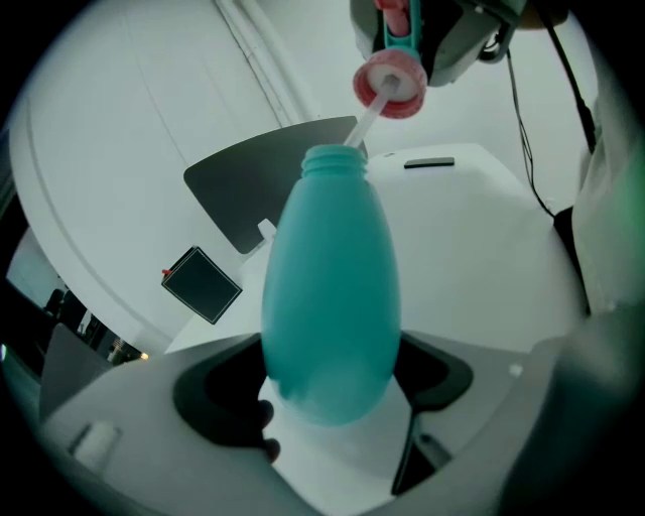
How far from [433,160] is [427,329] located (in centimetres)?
54.2

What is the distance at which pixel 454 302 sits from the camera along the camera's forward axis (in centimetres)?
11.4

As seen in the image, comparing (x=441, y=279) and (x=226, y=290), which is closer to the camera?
(x=441, y=279)

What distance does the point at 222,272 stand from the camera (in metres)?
0.235

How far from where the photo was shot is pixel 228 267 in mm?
502

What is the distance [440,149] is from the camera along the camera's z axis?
496 mm

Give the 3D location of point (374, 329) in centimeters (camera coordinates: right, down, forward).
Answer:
(2.3, 3.3, 6.4)

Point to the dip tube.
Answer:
(368, 119)

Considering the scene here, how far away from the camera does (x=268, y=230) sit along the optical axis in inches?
14.56

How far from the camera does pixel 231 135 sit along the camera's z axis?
445 mm

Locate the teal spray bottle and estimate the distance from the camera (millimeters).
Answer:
[333,282], 63 millimeters

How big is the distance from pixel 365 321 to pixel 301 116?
1002 mm

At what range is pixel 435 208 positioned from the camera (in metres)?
0.226

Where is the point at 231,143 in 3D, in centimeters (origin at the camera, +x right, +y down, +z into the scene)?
(-35.7, -44.0, 45.3)

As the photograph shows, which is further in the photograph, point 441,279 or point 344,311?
point 441,279

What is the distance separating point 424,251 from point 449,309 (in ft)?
0.277

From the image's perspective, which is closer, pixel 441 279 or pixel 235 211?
pixel 441 279

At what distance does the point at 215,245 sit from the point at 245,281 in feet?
0.959

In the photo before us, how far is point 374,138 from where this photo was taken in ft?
2.481
